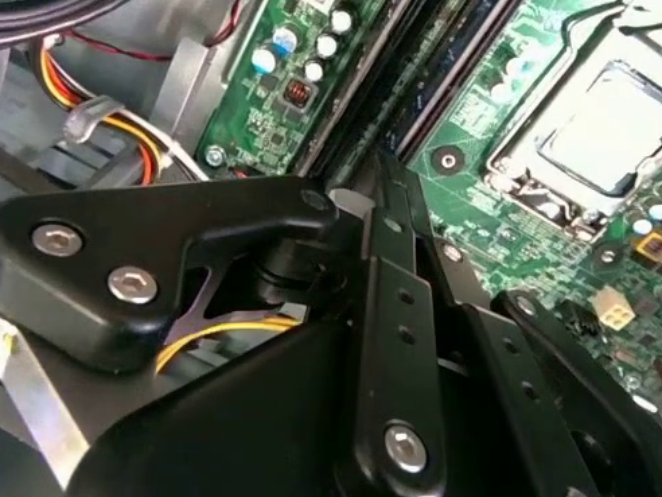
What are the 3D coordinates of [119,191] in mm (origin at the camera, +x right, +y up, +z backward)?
(-36, 10, -91)

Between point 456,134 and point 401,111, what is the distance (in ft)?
0.074

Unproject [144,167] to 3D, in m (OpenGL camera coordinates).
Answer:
(-0.062, 0.027, -0.179)

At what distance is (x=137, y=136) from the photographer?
0.176 meters

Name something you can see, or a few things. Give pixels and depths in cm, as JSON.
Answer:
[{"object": "point", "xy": [378, 164], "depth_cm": 15.9}, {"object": "processor socket", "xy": [611, 131], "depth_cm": 17.2}]

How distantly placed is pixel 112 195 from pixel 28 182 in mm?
63

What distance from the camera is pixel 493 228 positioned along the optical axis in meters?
0.203

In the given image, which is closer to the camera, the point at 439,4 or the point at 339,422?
the point at 339,422

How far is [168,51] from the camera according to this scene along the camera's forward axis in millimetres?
193

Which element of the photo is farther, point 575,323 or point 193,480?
point 575,323

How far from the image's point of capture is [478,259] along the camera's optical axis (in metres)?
0.211

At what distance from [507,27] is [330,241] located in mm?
98

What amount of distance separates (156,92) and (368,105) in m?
0.083

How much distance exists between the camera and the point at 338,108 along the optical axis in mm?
165

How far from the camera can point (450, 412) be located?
0.085m

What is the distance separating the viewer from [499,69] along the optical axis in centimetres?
17.0

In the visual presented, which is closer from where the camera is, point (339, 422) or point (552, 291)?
point (339, 422)

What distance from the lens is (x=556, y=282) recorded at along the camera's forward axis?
0.699ft
